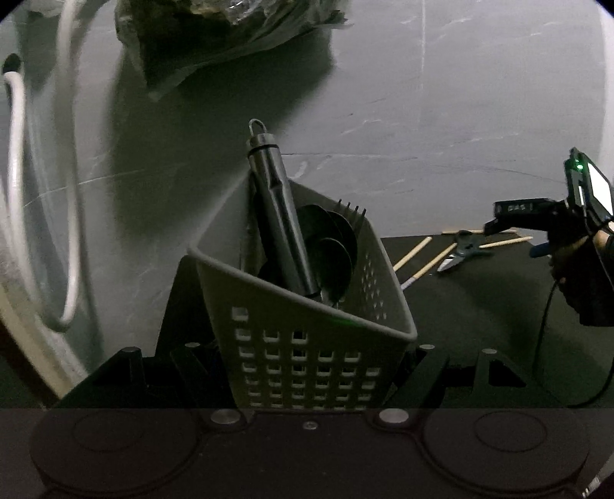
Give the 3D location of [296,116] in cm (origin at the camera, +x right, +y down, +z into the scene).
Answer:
(-1.8, -19.3, 34.4)

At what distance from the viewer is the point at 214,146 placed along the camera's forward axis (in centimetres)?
34.1

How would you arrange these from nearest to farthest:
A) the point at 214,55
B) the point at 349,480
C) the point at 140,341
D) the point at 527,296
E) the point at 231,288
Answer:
1. the point at 349,480
2. the point at 231,288
3. the point at 214,55
4. the point at 527,296
5. the point at 140,341

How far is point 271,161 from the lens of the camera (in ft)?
0.480

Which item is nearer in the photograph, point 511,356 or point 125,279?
point 511,356

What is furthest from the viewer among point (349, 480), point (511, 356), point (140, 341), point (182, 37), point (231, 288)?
point (140, 341)

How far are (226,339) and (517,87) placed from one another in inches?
24.51

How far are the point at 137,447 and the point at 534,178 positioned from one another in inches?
29.00

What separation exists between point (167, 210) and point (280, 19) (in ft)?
0.959

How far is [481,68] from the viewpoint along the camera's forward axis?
33.7cm

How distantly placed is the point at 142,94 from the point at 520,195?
2.358ft

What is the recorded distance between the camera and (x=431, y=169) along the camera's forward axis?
424mm

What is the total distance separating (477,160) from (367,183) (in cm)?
22.7

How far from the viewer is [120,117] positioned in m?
0.283

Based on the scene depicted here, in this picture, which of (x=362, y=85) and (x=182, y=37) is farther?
(x=362, y=85)

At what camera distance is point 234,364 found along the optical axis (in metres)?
0.106

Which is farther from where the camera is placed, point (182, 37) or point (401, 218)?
point (401, 218)

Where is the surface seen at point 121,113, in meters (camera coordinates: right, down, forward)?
(-0.248, -0.198, 0.281)

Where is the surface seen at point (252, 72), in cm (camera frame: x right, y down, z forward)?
(-7.2, -24.1, 29.9)

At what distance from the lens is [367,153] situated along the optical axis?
391mm

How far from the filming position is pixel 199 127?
323 millimetres

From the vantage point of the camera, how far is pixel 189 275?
36.1cm

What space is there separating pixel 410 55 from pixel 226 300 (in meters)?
0.424
